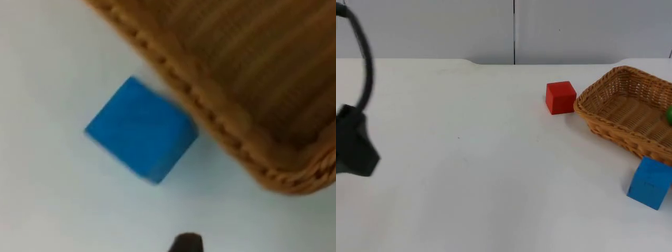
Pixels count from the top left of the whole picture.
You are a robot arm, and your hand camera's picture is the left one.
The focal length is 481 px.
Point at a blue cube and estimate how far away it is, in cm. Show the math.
Location: (139, 128)
Endpoints: (109, 101), (179, 158)
Size in pixels = sqrt((179 - 109)^2 + (158 - 101)^2) = 90 px
Real size: about 6.2 cm
Depth = focal length * real size / size in pixels = 481 * 6.2 / 90 = 33.1 cm
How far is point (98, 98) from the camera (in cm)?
36.1
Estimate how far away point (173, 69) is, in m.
0.297
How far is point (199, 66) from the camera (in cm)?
34.1
